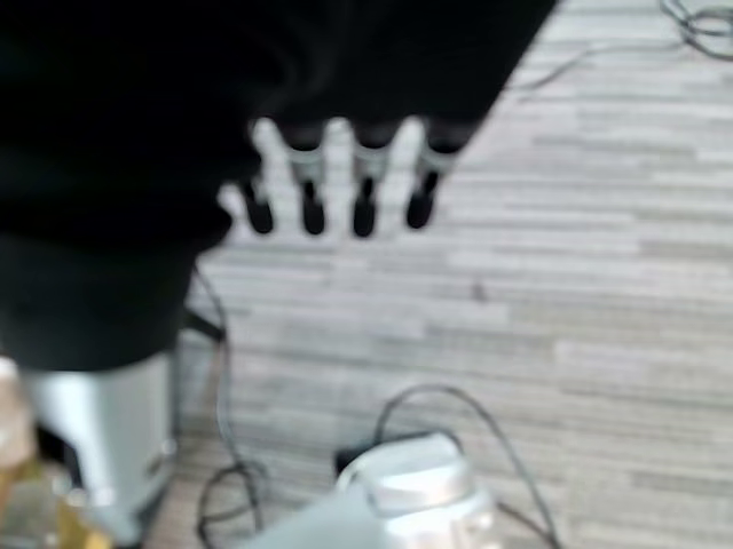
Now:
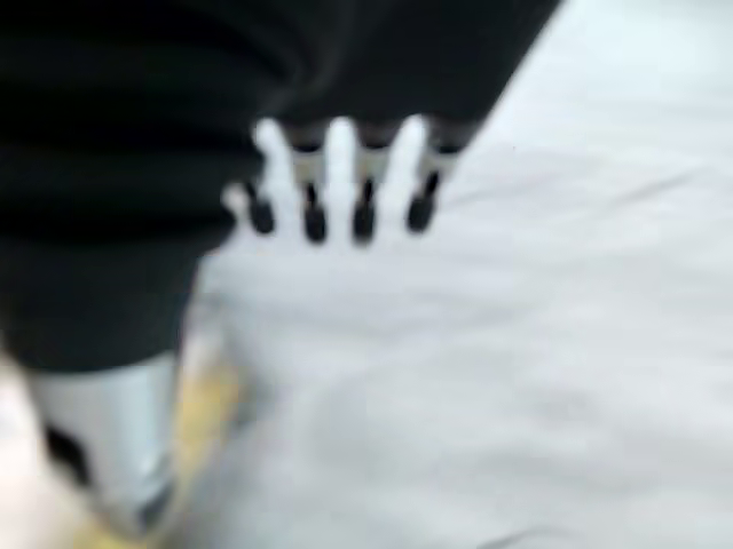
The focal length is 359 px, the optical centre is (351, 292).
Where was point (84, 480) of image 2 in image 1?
on the gripper
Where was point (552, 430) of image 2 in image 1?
[477, 317]
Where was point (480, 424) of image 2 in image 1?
[415, 322]
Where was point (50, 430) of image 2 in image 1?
on the gripper
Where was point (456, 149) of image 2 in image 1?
on the gripper
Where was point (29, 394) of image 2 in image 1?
on the gripper
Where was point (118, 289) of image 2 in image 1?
on the gripper
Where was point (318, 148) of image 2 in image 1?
on the gripper
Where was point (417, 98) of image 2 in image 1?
on the gripper
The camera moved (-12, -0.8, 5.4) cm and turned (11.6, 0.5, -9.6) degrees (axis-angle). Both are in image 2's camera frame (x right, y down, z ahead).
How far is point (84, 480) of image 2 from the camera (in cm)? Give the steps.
Same point in image 1: it moves with the camera, so can't triangulate
Depth ≈ 8.5 cm
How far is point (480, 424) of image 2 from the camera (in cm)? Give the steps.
Same point in image 1: (415, 322)
Lens distortion: small
Without the rotation = (415, 322) rotated by (-11.6, -0.5, 9.6) degrees = (402, 408)
Shift in x = 402 − 480 = -78 px
Pixels from centre = 402 − 351 = 51 px
Depth = (focal length × move right − pixels from centre × move ahead) ÷ shift = (359 × (-12) − 51 × 5.4) ÷ (-78) = (-4308 − 275.4) ÷ (-78) = -4583.4 ÷ (-78) = 58.8 cm
